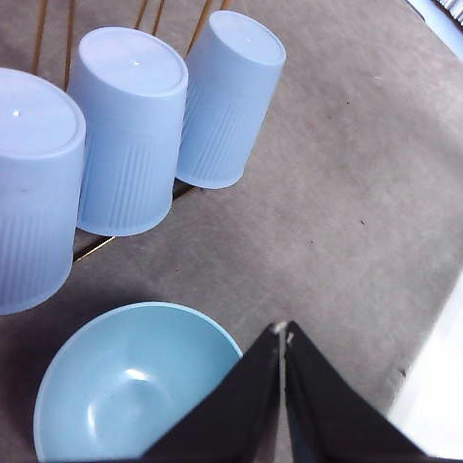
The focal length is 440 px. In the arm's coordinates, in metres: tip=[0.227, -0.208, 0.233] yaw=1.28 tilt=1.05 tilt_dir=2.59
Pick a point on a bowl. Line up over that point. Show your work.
Bowl: pixel (134, 370)
Spot straight below the gripper: (146, 462)
Error right in the image ≈ -0.019 m
Error up in the image ≈ 0.051 m
Image right, in the arm's axes = (cos(yaw), sin(yaw)) = (cos(1.28), sin(1.28)) = (0.287, 0.958)
Image up, in the arm's axes = (-sin(yaw), cos(yaw)) = (-0.958, 0.287)
Move = error right · image right + error up · image up = -0.019 · (0.287, 0.958) + 0.051 · (-0.958, 0.287) = (-0.054, -0.004) m
Goal = tip + move = (0.227, -0.208) + (-0.054, -0.004) = (0.173, -0.212) m
Length of the move = √((-0.054)² + (-0.004)²) = 0.054 m
Already lined up (within 0.02 m)? 0.054 ≥ 0.02, so no
